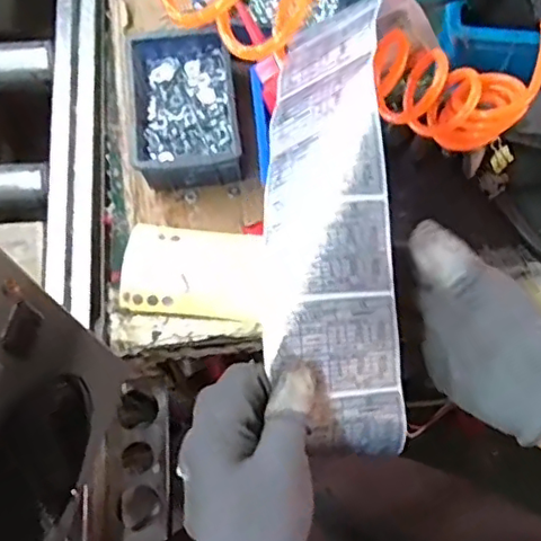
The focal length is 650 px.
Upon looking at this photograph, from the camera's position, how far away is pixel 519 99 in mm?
528

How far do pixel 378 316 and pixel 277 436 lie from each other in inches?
3.54

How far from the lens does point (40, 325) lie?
38.2cm

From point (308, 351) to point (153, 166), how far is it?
298 mm

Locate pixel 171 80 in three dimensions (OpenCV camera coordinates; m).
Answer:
(-0.089, -0.176, 0.642)

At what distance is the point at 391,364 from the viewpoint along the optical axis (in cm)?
35.3

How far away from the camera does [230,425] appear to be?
1.034 feet

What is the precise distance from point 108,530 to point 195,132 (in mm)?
366

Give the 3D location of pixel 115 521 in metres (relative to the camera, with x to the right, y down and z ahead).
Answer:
(-0.137, 0.227, 0.583)

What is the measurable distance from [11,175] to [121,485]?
0.326 meters

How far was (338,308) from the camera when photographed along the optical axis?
348 millimetres

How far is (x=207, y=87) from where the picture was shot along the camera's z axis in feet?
2.097

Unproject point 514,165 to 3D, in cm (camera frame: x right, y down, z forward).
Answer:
(23.6, -10.0, 61.0)

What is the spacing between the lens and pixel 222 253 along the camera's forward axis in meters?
0.569

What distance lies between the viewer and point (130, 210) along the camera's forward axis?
2.050 feet

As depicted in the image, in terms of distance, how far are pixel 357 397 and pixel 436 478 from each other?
16.1cm

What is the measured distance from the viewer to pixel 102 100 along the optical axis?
0.673 m
